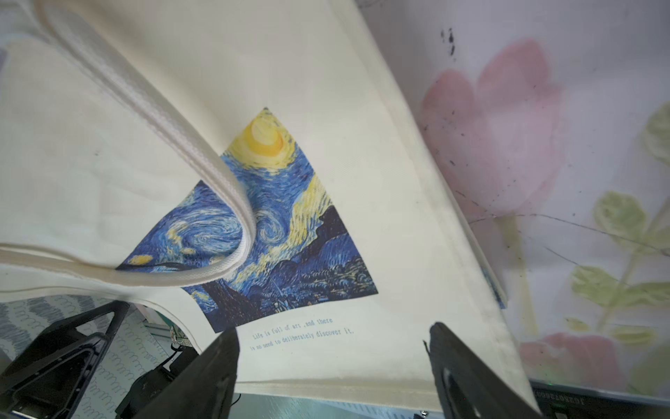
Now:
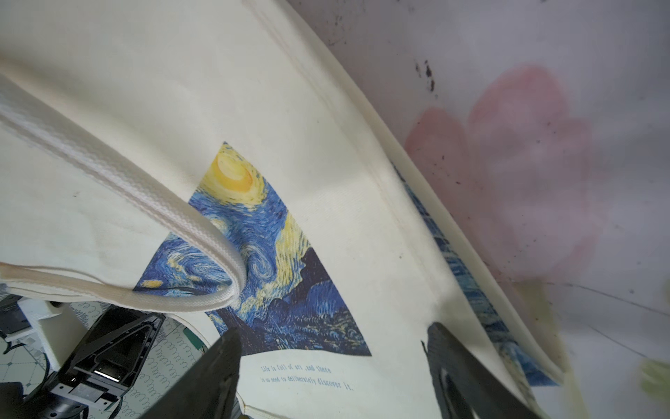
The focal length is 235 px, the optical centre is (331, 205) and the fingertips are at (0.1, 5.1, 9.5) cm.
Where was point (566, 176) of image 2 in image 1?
[542, 128]
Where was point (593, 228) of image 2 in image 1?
[556, 168]
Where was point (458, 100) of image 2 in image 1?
[471, 64]
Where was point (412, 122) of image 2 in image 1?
[432, 80]
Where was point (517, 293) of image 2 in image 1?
[496, 227]
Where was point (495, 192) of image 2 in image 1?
[490, 142]
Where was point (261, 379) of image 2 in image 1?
[251, 348]
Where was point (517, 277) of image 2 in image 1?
[498, 213]
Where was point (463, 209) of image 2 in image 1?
[464, 157]
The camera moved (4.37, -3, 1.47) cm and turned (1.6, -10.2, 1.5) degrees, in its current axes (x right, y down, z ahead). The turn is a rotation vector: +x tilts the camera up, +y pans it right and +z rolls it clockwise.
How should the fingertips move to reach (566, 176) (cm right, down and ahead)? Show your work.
In image 1: (542, 128)
Lens distortion: small
With the camera's turn undone = (542, 128) rotated by (-1.6, 10.2, -1.5) degrees = (627, 113)
Disparity in y = 113 - 176 = -63 px
Pixels from centre = 113 - 205 = -92 px
Depth = (focal length × move down - pixels from centre × move ahead) / disparity = (235 × (-3) - (-92) × 1.47) / (-63) = (-705 - (-135.24)) / (-63) = -569.76 / (-63) = 9.0 cm
Right of the camera = (x - centre x) × depth / focal length = (566 - 331) × 9.0 / 235 = 9.0 cm
Down from the camera = (y - centre y) × depth / focal length = (176 - 205) × 9.0 / 235 = -1.1 cm
From the fingertips = (right, down, depth) - fingertips = (9.0, -1.1, 9.0) - (0.1, 5.1, 9.5) = (8.9, -6.2, -0.5) cm
Would closing now pinch that exact spot? no
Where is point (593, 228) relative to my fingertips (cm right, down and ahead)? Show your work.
In image 1: (556, 168)
Lens distortion: small
With the camera's turn undone = (556, 168) rotated by (-1.6, 10.2, -1.5) degrees = (651, 159)
Disparity in y = 159 - 228 = -69 px
Pixels from centre = 159 - 205 = -46 px
Depth = (focal length × move down - pixels from centre × move ahead) / disparity = (235 × (-3) - (-46) × 1.47) / (-69) = (-705 - (-67.62)) / (-69) = -637.38 / (-69) = 9.2 cm
Right of the camera = (x - centre x) × depth / focal length = (593 - 331) × 9.2 / 235 = 10.3 cm
Down from the camera = (y - centre y) × depth / focal length = (228 - 205) × 9.2 / 235 = 0.9 cm
From the fingertips = (right, down, depth) - fingertips = (10.3, 0.9, 9.2) - (0.1, 5.1, 9.5) = (10.2, -4.2, -0.3) cm
Would closing now pinch that exact spot? no
